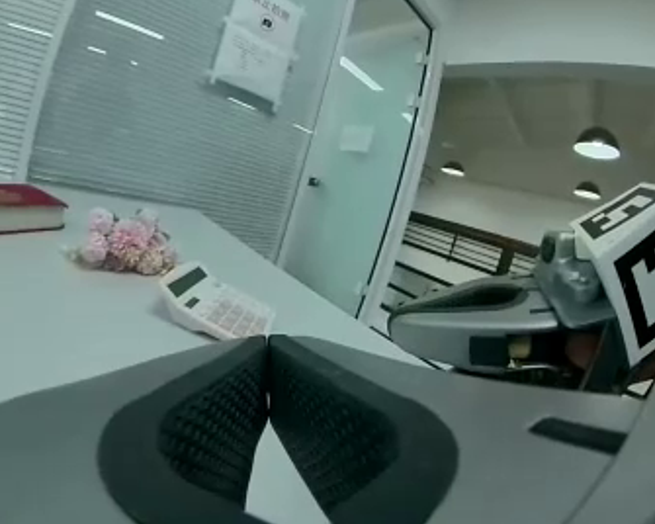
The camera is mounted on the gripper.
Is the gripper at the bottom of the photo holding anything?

No, its jaws are closed together and nothing is held between them.

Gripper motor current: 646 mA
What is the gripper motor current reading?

646 mA

Out of the calculator at pixel column 216, row 305 and the surface at column 466, row 65, which one is the farther away?

surface at column 466, row 65

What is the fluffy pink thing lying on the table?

It is a bunch of pink flowers.

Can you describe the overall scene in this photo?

The view looks past a pair of dark gripper jaws at a pale tabletop in an office-like room with a few things set out on it. Behind it are a glass wall with blinds and a glass door, and another robotic gripper with a black-and-white marker is visible on the right. Dome-shaped lamps hang from the ceiling in the background.

